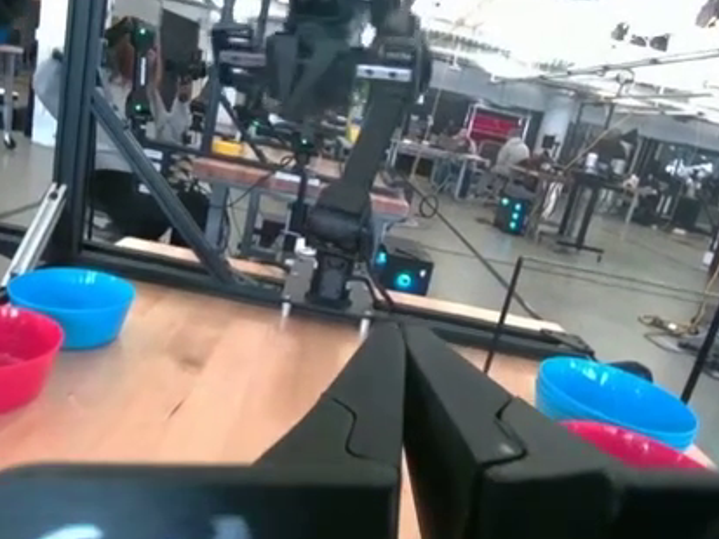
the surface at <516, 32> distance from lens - 4159 millimeters.
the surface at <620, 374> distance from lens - 508 millimeters.
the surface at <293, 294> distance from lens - 747 millimeters.
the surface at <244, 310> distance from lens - 720 millimeters.
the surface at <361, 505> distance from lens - 33 millimeters.
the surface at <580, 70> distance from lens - 4209 millimeters.
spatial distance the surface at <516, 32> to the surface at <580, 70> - 565 millimeters.
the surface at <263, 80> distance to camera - 519 millimeters.
